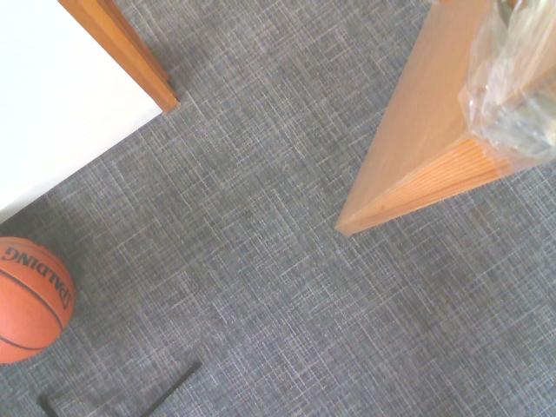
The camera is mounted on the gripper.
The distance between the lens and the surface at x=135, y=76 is 87.5 cm.
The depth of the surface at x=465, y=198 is 104.1 cm.
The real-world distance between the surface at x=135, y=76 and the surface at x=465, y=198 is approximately 65.7 cm.
